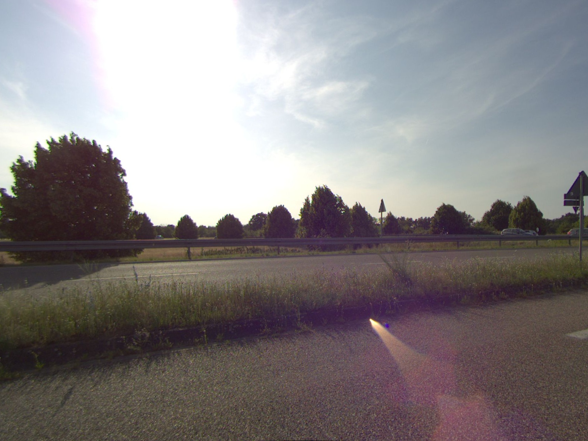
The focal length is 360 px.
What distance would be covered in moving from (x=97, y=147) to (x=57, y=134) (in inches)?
73.0

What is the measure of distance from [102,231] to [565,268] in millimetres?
16934

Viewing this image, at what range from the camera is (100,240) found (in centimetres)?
1351

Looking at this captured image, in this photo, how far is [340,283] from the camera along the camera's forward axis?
6.19m

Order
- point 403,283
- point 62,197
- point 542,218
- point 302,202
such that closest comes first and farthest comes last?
point 403,283
point 62,197
point 302,202
point 542,218

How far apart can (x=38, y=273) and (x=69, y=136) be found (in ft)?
30.5

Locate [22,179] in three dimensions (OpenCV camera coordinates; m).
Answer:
(-11.52, -1.66, 15.97)

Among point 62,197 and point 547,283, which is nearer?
point 547,283

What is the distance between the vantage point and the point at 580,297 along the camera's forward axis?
23.0 feet

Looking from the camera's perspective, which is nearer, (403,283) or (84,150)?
(403,283)

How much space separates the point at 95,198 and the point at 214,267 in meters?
8.19

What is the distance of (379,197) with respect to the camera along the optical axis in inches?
807

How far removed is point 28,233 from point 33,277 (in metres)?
7.91

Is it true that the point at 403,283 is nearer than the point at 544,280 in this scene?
Yes

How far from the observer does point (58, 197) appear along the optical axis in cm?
1485

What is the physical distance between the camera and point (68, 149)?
16.3 m

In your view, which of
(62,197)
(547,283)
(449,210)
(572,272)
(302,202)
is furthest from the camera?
(449,210)

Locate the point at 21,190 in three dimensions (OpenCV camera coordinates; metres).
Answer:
(-10.65, -1.11, 14.67)

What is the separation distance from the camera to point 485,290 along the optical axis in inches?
283

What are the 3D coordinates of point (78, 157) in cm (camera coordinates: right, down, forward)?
(-946, -266, 1638)

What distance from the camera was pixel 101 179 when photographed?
16.4 meters

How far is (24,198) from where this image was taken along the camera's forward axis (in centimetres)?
1461

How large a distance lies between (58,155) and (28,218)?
2.78 m
